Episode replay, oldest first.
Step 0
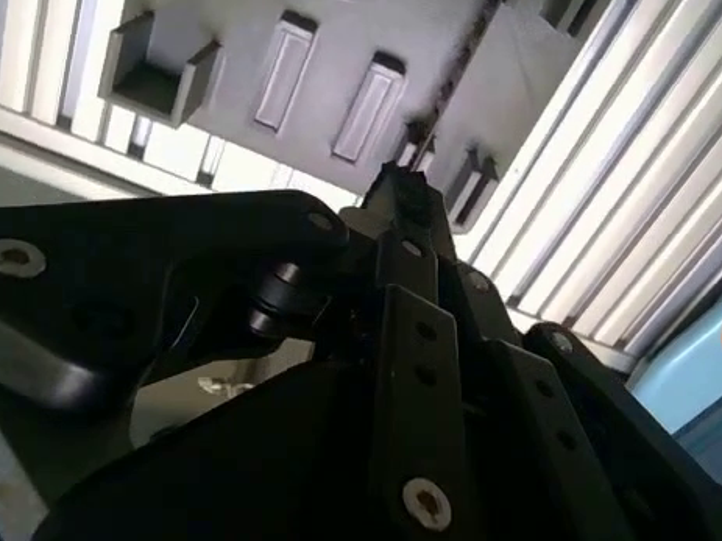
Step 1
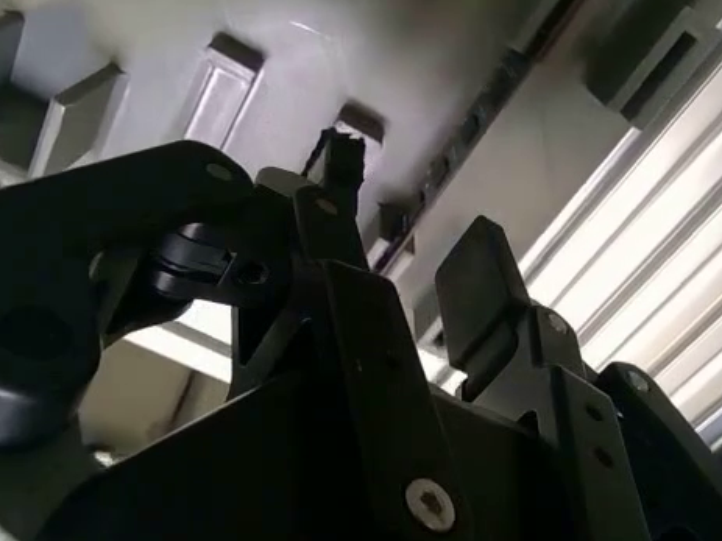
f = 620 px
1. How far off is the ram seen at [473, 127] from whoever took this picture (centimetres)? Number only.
20.5
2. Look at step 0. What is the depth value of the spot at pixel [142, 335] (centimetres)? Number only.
7.4
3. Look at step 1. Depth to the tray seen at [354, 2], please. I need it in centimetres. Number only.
18.9
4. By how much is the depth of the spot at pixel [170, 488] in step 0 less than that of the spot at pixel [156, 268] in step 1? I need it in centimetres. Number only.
3.4
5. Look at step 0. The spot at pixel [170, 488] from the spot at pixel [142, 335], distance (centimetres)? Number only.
1.9
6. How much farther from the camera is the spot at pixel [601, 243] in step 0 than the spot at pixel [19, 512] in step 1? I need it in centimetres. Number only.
29.5
